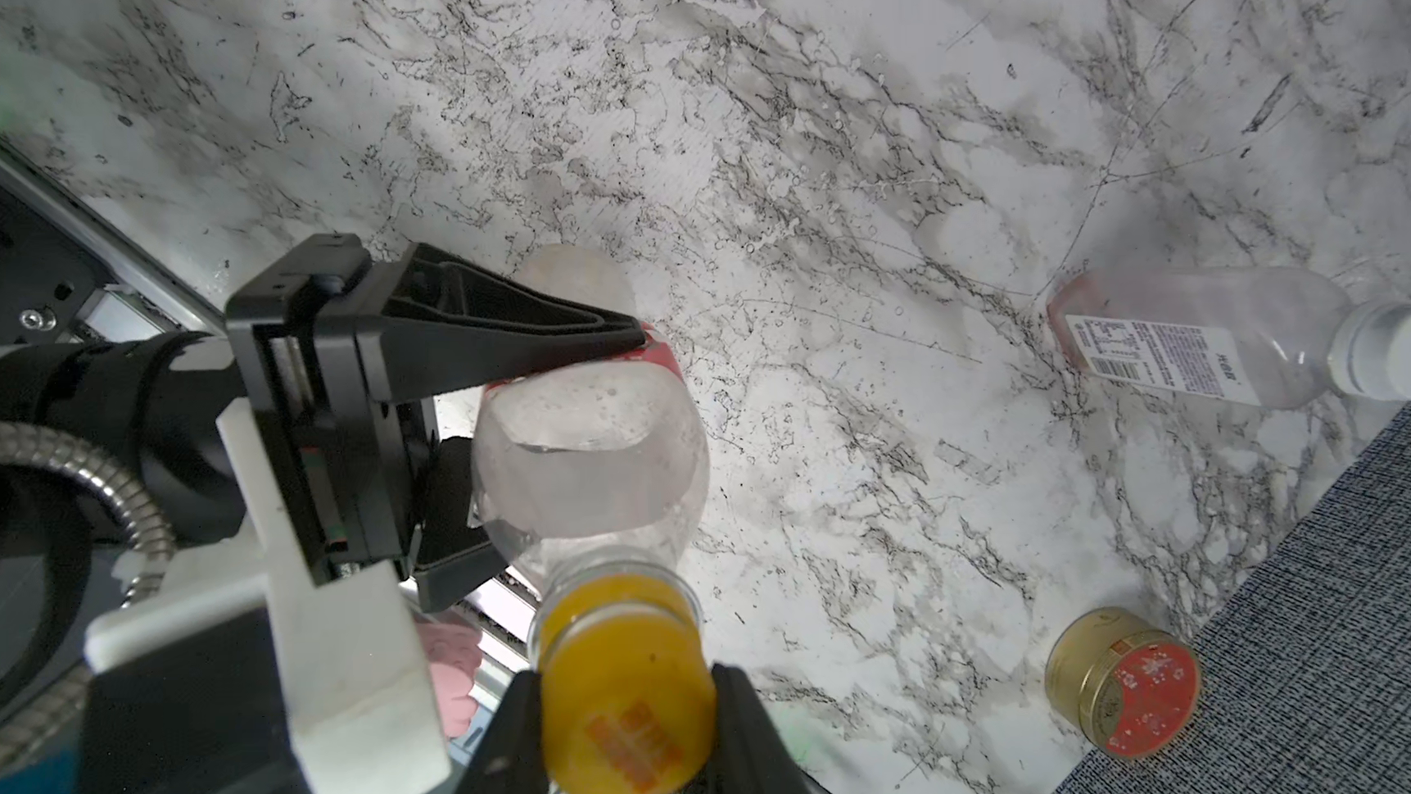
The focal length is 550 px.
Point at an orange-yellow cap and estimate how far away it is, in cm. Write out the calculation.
Location: (625, 676)
Edges: (542, 694), (712, 684)
Size in the image = sqrt((712 - 542)**2 + (694 - 684)**2) = 170 px
Physical size ~ 2.6 cm
Depth = focal length * physical size / size in the image = 550 * 2.6 / 170 = 8.4 cm
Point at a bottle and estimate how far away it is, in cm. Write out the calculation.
Location: (1264, 338)
Edges: (1247, 268), (1247, 403)
Size in the image = 403 - 268 = 135 px
Physical size ~ 6.6 cm
Depth = focal length * physical size / size in the image = 550 * 6.6 / 135 = 26.9 cm
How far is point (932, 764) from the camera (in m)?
0.438
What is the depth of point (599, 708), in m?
0.079
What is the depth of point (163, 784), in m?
0.075
